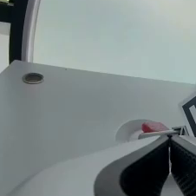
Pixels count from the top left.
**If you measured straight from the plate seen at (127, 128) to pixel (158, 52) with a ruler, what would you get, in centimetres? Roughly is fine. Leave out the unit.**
78

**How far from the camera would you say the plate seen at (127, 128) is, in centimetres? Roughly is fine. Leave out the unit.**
31

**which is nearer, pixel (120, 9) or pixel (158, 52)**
pixel (120, 9)

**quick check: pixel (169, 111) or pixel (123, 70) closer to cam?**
pixel (169, 111)

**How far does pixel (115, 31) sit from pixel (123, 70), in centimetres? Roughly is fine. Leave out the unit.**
28

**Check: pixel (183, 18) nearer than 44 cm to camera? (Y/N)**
N

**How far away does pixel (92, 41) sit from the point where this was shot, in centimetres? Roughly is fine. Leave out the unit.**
79

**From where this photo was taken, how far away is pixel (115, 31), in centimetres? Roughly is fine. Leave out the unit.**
76

